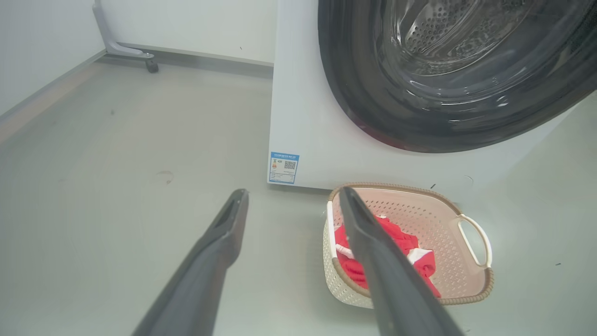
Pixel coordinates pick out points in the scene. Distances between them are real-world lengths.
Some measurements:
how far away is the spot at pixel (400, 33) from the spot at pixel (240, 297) 55.2 centimeters
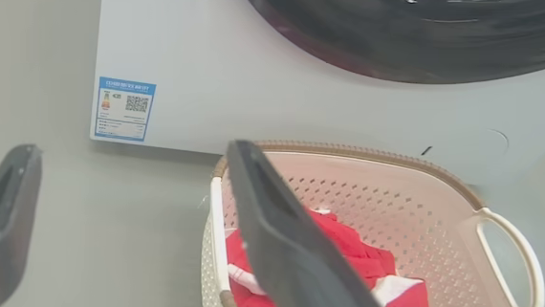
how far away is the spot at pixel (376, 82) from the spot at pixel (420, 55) 9.2 centimeters
